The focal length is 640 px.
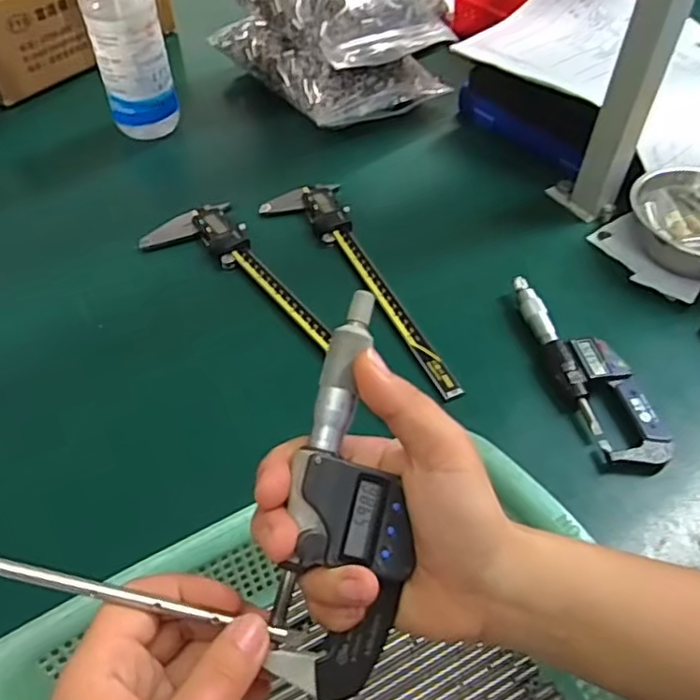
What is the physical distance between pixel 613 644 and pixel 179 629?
16.9cm

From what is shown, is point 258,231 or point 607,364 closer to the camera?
point 607,364

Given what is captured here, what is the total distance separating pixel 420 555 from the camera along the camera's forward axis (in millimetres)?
247

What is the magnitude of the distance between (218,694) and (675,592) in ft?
0.580

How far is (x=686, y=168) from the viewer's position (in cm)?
58.1

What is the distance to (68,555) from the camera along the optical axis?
424 millimetres

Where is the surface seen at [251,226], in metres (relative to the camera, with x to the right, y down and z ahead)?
(-0.094, -0.116, 0.612)

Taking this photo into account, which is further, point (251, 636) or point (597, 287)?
point (597, 287)

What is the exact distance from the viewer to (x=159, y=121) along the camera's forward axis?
0.716m

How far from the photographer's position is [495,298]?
0.556m

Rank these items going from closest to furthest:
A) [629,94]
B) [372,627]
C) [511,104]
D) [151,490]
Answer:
1. [372,627]
2. [151,490]
3. [629,94]
4. [511,104]

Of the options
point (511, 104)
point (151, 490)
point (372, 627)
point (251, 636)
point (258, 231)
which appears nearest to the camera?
point (251, 636)

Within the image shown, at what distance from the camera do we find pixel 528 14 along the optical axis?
0.726 m

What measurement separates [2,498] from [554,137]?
0.590 meters

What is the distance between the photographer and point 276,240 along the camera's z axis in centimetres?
59.9

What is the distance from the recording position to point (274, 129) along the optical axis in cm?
75.7

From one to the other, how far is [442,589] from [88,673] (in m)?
0.129

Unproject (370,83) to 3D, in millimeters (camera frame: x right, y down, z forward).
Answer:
(22, -289, 707)

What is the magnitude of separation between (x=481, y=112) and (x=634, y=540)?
505mm

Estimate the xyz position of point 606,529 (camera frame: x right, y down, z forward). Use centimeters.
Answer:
(16.6, 11.6, 40.5)

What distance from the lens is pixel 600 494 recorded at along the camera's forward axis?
1.377ft

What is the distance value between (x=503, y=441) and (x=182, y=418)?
0.814 feet
